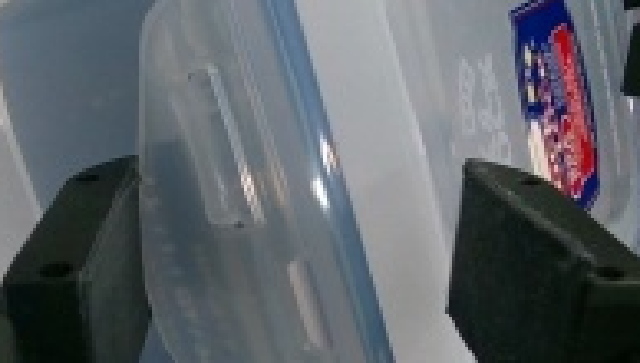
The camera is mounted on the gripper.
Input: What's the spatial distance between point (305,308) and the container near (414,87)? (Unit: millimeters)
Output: 84 mm
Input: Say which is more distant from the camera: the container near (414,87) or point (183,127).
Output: The container near (414,87)
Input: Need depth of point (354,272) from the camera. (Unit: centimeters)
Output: 9.6 cm
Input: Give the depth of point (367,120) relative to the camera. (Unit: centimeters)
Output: 15.2 cm
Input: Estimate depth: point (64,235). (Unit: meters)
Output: 0.082 m
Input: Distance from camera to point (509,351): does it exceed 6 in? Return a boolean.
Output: False
